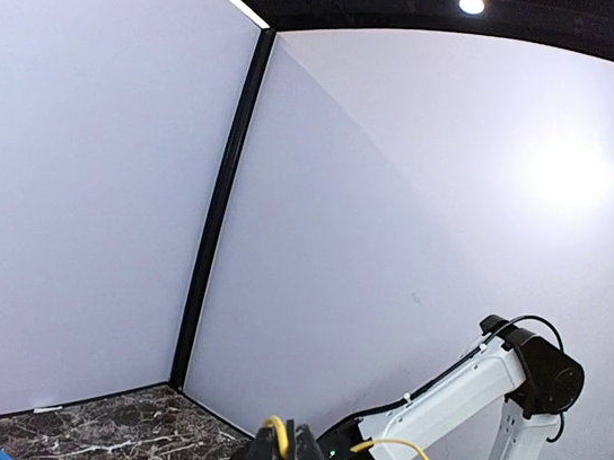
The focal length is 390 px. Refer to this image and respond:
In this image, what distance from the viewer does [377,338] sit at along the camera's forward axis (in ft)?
2.370

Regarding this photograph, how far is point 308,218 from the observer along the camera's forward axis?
2.695 feet

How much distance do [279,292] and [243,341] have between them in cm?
15.2

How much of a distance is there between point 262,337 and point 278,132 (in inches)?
18.56

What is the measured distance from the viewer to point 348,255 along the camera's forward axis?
2.527 ft

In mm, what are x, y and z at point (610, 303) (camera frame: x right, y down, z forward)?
(531, 124, 526)

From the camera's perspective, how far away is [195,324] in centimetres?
92.9

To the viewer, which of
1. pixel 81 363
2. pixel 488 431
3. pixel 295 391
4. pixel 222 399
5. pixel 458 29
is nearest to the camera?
pixel 488 431

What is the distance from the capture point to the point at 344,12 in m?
2.453

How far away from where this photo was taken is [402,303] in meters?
0.708

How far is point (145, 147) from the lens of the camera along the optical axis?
0.704m

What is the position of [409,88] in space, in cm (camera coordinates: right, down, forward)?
(21.2, -28.9, 74.1)

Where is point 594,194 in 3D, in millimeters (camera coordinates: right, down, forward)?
(512, -64, 558)

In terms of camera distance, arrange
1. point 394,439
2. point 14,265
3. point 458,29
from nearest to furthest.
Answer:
point 394,439 < point 14,265 < point 458,29

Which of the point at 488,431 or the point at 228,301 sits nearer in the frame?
the point at 488,431

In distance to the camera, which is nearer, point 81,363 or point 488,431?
point 488,431

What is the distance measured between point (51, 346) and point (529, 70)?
105.6 cm

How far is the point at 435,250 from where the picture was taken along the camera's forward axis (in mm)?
690

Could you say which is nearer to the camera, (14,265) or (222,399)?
(14,265)

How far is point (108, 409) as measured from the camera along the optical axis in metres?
0.658

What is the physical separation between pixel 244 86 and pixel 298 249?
43.3 cm

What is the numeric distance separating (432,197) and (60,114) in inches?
26.59

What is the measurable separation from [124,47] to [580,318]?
94.3cm
